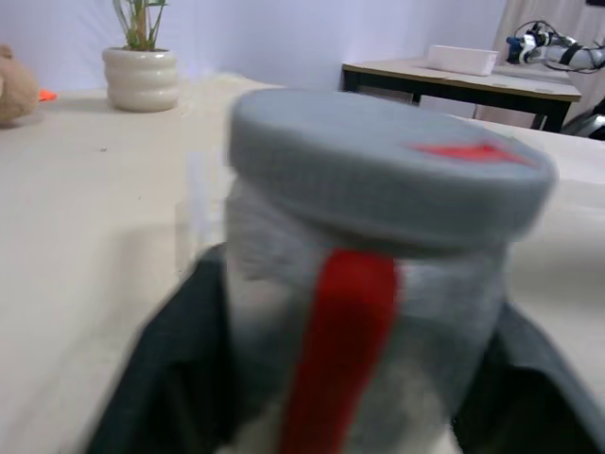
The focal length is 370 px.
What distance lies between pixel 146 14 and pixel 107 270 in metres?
0.440

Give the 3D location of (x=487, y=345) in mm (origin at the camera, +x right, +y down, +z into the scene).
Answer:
(32, 21, 65)

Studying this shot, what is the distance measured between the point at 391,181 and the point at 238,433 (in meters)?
0.054

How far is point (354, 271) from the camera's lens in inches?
2.42

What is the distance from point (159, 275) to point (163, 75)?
0.407 m

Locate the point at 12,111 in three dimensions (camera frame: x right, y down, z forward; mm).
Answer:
(-308, -125, 390)

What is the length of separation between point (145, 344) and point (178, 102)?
1.925 ft

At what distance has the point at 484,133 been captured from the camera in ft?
0.265

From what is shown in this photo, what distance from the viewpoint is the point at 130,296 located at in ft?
0.639

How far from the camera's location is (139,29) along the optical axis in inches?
19.52

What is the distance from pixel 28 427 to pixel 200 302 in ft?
0.381

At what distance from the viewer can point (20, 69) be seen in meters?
0.393

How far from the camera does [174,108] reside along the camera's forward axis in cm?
56.8

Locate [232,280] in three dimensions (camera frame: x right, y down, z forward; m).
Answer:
(-0.012, 0.009, 0.063)

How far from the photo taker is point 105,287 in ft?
0.656

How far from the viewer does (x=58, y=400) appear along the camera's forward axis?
13.9cm

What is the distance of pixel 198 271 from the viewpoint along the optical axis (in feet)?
0.235
